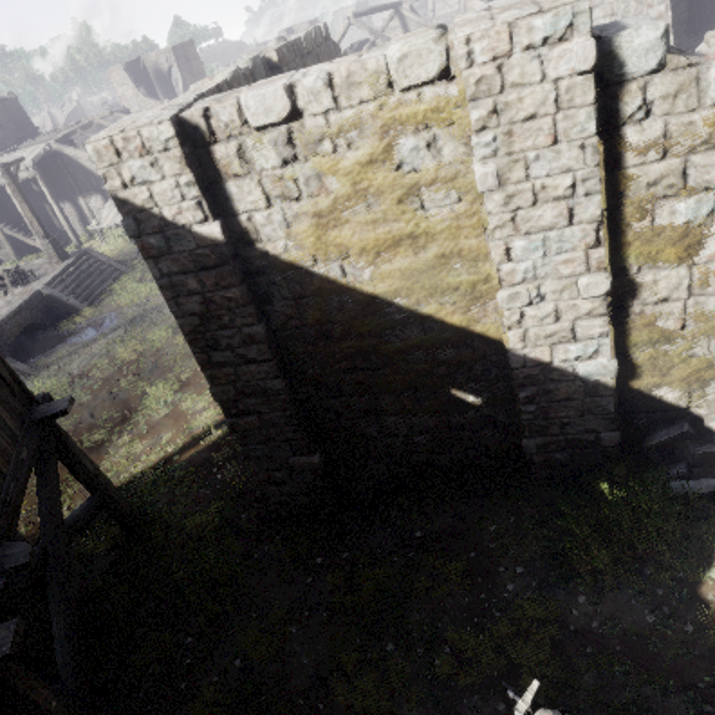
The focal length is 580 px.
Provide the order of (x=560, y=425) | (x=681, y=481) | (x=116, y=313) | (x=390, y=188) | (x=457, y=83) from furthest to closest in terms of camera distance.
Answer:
(x=116, y=313)
(x=560, y=425)
(x=681, y=481)
(x=390, y=188)
(x=457, y=83)

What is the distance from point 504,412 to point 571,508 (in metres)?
1.73

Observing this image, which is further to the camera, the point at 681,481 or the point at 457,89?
the point at 681,481

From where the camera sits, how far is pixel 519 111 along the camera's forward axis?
6174mm

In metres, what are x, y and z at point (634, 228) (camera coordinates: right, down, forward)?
(3.33, -1.57, 7.06)

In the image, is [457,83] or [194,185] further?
[194,185]

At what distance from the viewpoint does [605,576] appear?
24.1 ft

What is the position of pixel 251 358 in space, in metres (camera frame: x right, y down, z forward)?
(-1.64, 0.00, 8.82)

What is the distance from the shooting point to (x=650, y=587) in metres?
7.21

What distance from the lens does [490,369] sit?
340 inches

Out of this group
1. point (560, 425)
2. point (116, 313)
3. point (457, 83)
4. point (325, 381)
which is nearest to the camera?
point (457, 83)

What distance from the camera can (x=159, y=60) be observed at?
52814 mm

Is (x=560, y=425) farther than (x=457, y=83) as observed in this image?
Yes

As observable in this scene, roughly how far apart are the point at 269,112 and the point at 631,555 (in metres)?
6.98

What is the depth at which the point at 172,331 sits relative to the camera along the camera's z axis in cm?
2062

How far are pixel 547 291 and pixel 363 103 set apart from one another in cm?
324

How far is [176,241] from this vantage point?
7790mm

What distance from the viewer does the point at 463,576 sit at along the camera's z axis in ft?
28.3

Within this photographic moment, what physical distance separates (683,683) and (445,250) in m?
5.44

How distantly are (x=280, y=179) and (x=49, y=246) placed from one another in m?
23.0

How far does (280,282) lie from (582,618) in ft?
19.2

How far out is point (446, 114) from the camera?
6.55 metres

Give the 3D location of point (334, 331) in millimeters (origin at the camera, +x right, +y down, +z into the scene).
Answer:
(-357, -408, 8625)
